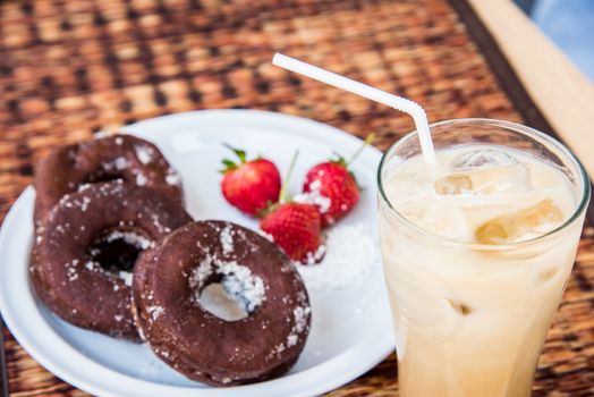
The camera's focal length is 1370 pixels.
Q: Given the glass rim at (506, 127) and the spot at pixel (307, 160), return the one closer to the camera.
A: The glass rim at (506, 127)
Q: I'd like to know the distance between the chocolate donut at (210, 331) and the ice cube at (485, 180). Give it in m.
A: 0.133 m
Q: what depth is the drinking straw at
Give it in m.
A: 0.520 m
